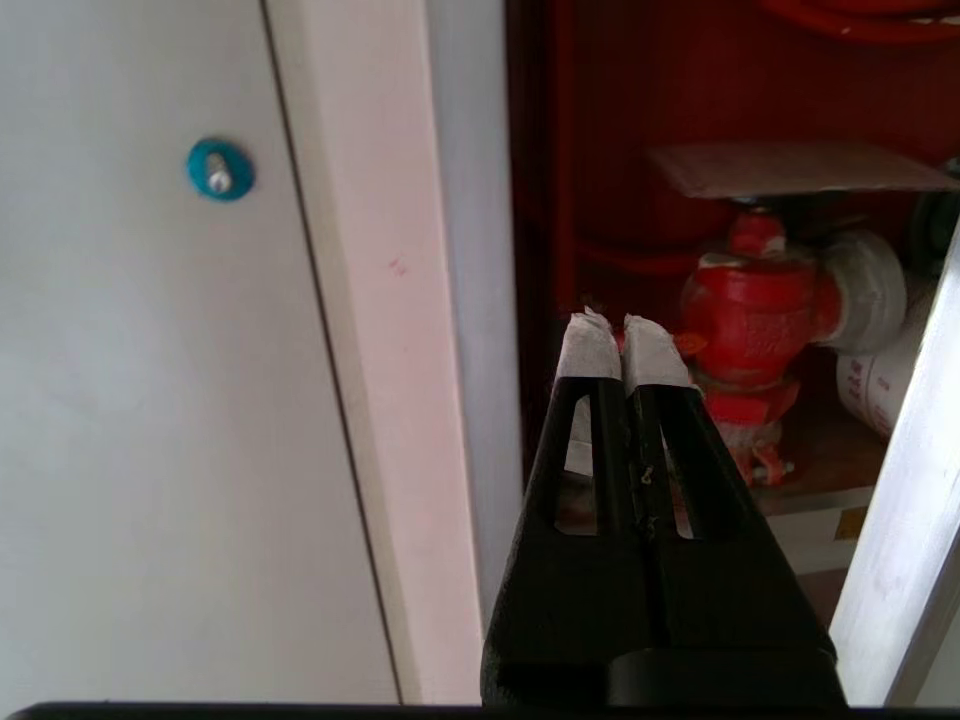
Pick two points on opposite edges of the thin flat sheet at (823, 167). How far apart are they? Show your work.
True span ≈ 19.8 cm
Endpoints: (664, 173), (922, 164)
Span in pixels = √((922 - 664)² + (173 - 164)²) = 258 px
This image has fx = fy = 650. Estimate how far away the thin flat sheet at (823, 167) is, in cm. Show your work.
Depth = focal length × true span / span in pixels = 650 × 19.8 / 258 = 49.9 cm
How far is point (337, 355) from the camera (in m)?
0.622
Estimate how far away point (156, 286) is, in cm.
56.6
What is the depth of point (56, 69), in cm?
48.4
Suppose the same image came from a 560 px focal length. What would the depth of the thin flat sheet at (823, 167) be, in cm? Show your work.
Depth = focal length × true span / span in pixels = 560 × 19.8 / 258 = 43.0 cm
